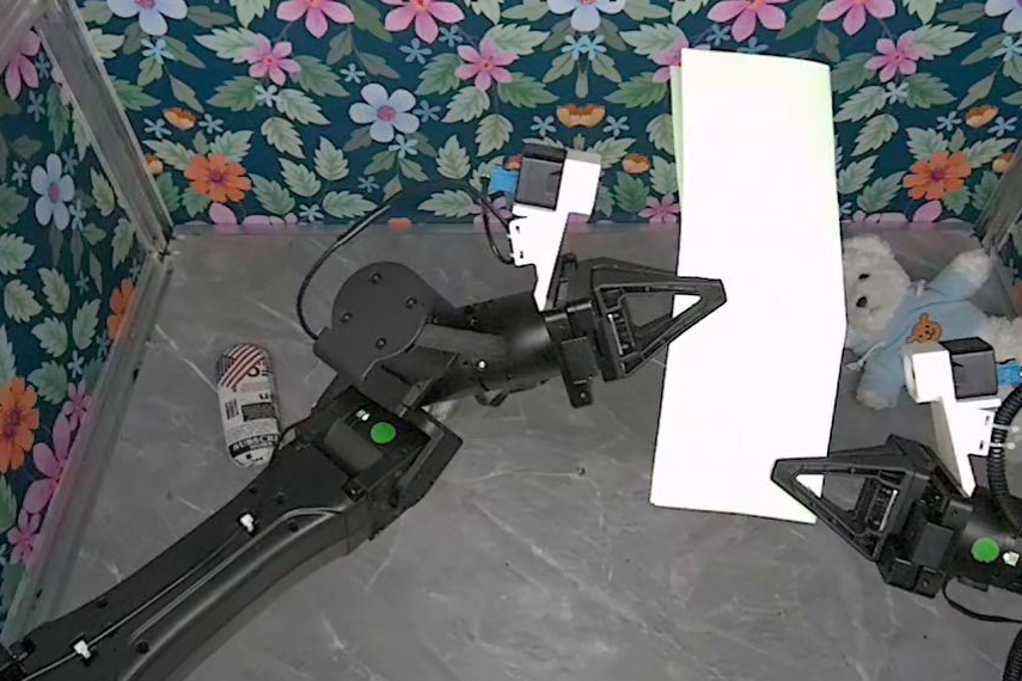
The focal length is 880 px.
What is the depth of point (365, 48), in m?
1.05
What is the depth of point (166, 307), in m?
1.17
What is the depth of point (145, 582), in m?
0.45
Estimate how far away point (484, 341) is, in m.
0.48
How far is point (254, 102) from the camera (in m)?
1.11
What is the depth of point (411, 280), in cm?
47.5
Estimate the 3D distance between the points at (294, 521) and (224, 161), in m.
0.81
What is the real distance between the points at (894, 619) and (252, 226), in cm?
96.7
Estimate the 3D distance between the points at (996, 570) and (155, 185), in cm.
110.1
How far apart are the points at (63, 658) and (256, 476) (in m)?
0.13
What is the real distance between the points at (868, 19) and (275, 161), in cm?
76.5
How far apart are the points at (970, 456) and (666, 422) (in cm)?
18.3
